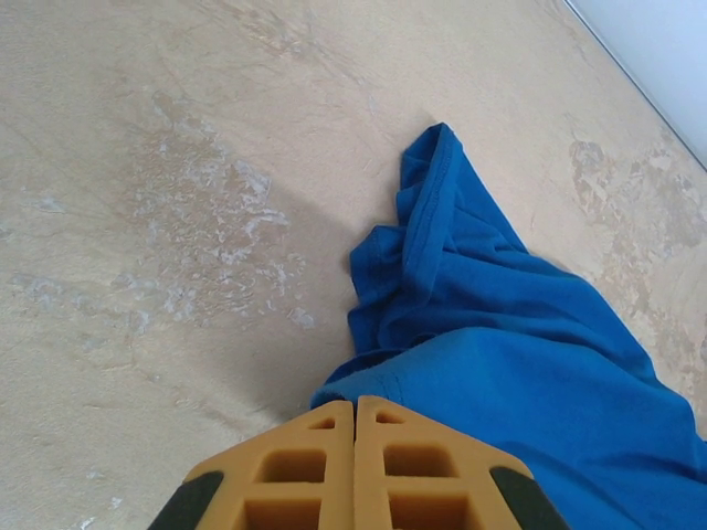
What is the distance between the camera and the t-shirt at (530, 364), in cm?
27.4 cm.
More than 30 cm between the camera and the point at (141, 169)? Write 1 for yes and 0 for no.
0
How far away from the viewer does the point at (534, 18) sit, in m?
0.394 m.
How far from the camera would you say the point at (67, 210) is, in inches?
7.4 in.
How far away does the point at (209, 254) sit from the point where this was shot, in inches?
8.5 in.
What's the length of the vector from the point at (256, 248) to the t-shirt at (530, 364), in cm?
18.6 cm.
